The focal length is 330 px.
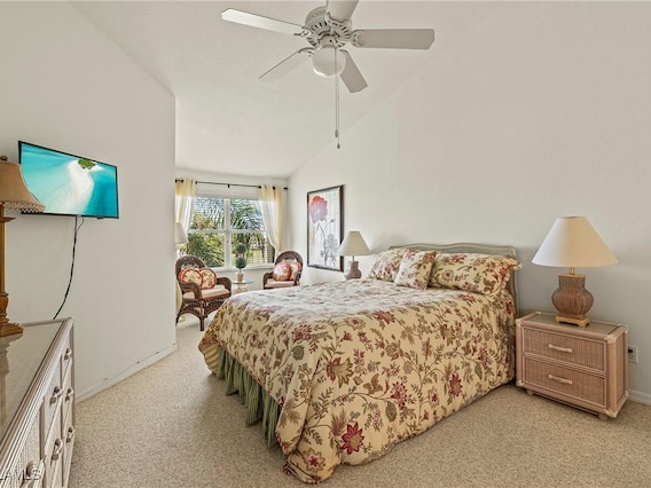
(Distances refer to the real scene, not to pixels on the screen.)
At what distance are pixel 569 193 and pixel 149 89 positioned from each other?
3.69 m

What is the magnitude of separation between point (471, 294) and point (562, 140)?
143 cm

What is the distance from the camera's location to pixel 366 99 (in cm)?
401

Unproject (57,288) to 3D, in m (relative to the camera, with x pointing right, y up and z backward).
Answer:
(-1.75, -0.29, -2.18)

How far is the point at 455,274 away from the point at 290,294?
1.41m

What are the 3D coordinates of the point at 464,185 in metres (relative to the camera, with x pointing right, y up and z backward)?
(1.39, 0.59, -3.28)

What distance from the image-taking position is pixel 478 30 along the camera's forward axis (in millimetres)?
3144

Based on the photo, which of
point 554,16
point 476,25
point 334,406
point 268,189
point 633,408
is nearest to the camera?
point 334,406

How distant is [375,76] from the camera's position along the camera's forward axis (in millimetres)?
3610

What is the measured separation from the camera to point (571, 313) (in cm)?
226

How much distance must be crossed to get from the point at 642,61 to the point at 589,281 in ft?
5.13

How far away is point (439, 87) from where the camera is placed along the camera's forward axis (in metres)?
3.49

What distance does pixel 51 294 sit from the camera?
2.14m

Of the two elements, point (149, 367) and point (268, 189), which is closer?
point (149, 367)

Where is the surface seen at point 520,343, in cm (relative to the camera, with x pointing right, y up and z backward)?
(144, -73, -242)

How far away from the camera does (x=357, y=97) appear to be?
3.96m

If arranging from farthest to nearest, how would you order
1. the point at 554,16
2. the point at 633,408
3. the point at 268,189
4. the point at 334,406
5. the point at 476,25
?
the point at 268,189 → the point at 476,25 → the point at 554,16 → the point at 633,408 → the point at 334,406

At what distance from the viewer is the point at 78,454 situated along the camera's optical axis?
179cm

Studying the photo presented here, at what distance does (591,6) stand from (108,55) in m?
3.67

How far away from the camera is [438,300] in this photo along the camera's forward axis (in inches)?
91.3

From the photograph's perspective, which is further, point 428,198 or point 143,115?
point 428,198

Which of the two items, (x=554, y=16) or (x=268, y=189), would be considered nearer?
(x=554, y=16)

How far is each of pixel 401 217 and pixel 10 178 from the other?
3.34m
